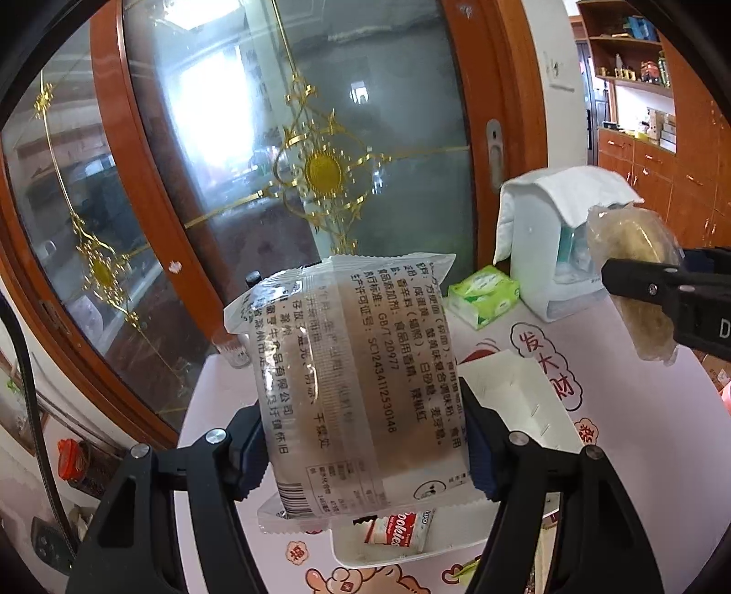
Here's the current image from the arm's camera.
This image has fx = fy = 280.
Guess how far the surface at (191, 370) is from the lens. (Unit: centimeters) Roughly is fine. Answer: 75 centimeters.
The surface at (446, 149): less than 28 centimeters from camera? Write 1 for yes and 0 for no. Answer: 0
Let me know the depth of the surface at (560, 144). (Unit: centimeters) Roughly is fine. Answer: 43 centimeters.
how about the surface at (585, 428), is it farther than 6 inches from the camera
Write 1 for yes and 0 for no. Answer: 1
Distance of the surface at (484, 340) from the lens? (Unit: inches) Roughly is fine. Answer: 20 inches.
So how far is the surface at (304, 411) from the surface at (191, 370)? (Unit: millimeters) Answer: 862 millimeters.
